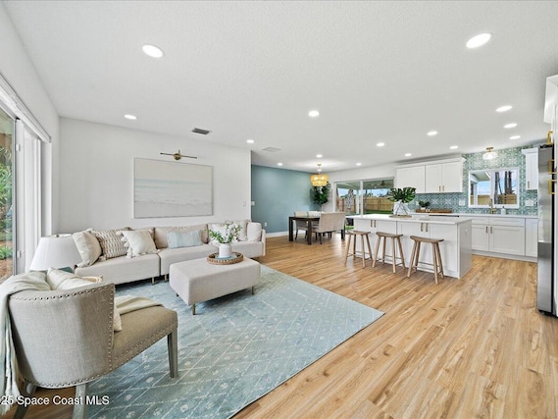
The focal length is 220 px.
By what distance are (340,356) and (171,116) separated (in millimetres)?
3796

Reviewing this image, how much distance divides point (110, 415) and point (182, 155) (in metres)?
4.18

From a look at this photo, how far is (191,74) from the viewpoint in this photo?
91.4 inches

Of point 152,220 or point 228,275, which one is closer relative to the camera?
point 228,275

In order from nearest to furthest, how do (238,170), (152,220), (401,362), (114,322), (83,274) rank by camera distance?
(114,322) < (401,362) < (83,274) < (152,220) < (238,170)

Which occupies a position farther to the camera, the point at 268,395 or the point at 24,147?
the point at 24,147

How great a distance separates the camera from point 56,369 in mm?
1135

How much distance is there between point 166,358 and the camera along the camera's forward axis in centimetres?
181

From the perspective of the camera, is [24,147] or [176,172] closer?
[24,147]

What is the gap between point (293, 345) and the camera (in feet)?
6.26

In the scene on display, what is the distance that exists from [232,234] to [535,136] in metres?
5.94

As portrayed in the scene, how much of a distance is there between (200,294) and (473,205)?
6620mm

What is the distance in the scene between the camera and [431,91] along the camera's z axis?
2502mm

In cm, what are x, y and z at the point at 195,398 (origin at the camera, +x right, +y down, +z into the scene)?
(-52, 119, 143)

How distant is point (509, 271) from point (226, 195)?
5708 millimetres

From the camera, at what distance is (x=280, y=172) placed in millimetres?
8241

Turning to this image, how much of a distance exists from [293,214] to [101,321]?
7567mm

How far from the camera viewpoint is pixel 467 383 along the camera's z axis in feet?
4.75

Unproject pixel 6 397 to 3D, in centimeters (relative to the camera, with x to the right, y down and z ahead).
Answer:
(-125, 87, 110)

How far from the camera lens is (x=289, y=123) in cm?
367

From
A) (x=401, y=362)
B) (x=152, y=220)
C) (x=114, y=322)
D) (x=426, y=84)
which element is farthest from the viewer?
(x=152, y=220)

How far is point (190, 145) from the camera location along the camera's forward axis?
4.76m

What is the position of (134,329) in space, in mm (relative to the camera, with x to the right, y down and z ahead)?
(-873, 731, 1405)
